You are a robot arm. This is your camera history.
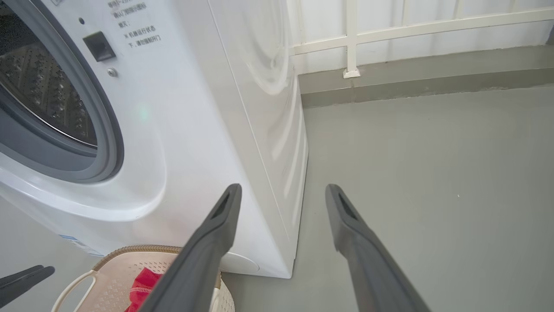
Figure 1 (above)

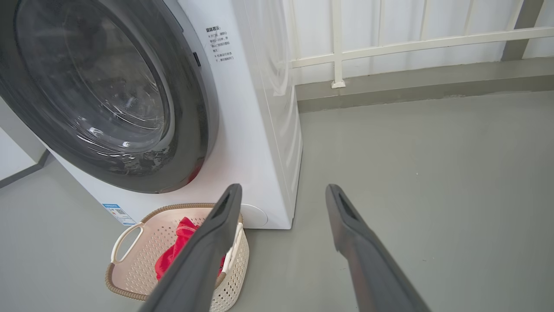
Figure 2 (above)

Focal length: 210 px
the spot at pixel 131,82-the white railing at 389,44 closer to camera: spot at pixel 131,82
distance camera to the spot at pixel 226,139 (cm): 42.6
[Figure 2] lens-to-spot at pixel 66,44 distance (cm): 41.9
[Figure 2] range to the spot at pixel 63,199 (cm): 98.9
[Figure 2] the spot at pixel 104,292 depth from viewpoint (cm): 56.0
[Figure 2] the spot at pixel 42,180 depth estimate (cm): 122.6
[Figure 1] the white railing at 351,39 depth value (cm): 90.1
